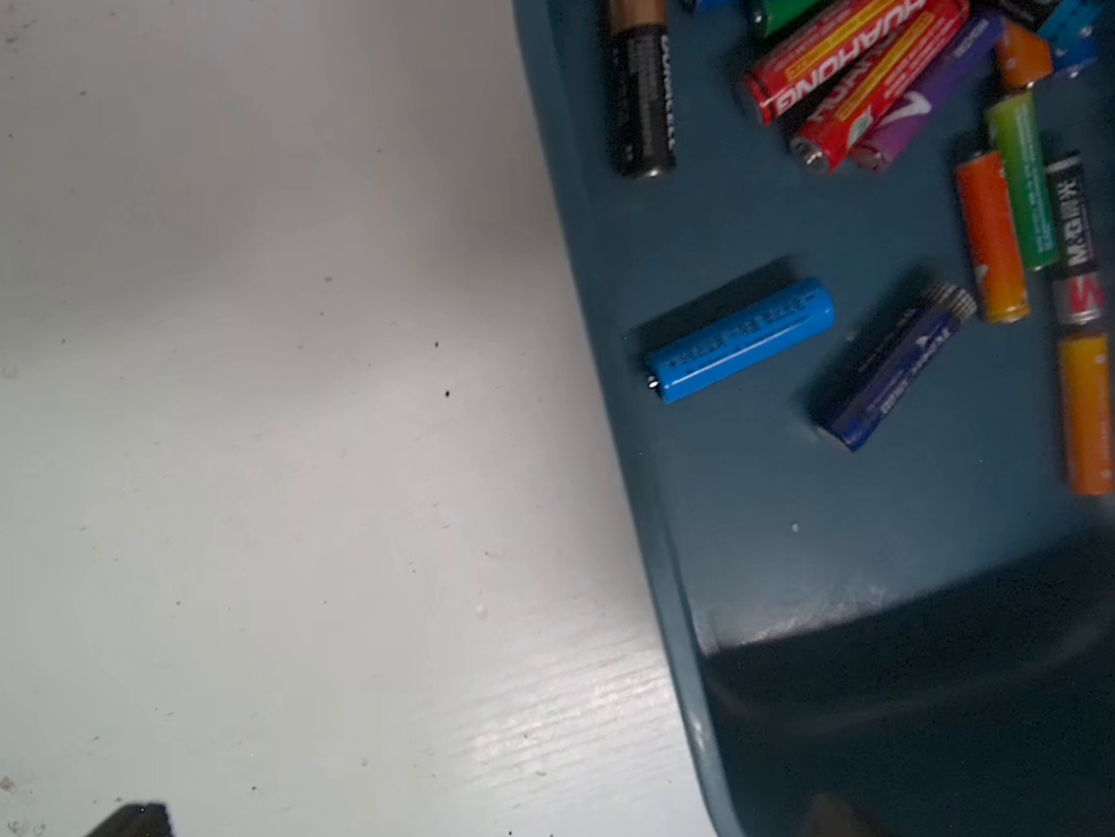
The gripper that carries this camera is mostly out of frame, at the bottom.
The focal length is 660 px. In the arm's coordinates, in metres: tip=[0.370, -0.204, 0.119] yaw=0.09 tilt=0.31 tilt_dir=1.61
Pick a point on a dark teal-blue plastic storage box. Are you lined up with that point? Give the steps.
Dark teal-blue plastic storage box: at (887, 591)
Going straight down, the gripper lands at: (488, 577)
Offset right in the picture ≈ 0.122 m
Offset up in the picture ≈ -0.004 m
Picture right, in the arm's axes = (cos(yaw), sin(yaw)) = (cos(0.09), sin(0.09)) = (0.996, 0.090)
Picture up, in the arm's axes = (-sin(yaw), cos(yaw)) = (-0.090, 0.996)
Move = offset right × picture right + offset up × picture up = 0.122 × (0.996, 0.090) + (-0.004) × (-0.090, 0.996) = (0.122, 0.007) m
Target = tip + move = (0.370, -0.204) + (0.122, 0.007) = (0.492, -0.197) m
Length of the move = √(0.122² + 0.007²) = 0.122 m
Lined up (within 0.02 m)? 0.122 ≥ 0.02, so no
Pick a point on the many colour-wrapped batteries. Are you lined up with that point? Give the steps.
Many colour-wrapped batteries: at (882, 59)
Going straight down, the gripper lands at: (488, 577)
Offset right in the picture ≈ 0.097 m
Offset up in the picture ≈ 0.131 m
Picture right, in the arm's axes = (cos(yaw), sin(yaw)) = (cos(0.09), sin(0.09)) = (0.996, 0.090)
Picture up, in the arm's axes = (-sin(yaw), cos(yaw)) = (-0.090, 0.996)
Move = offset right × picture right + offset up × picture up = 0.097 × (0.996, 0.090) + 0.131 × (-0.090, 0.996) = (0.085, 0.139) m
Target = tip + move = (0.370, -0.204) + (0.085, 0.139) = (0.455, -0.065) m
Length of the move = √(0.085² + 0.139²) = 0.163 m
Lined up (within 0.02 m)? 0.163 ≥ 0.02, so no
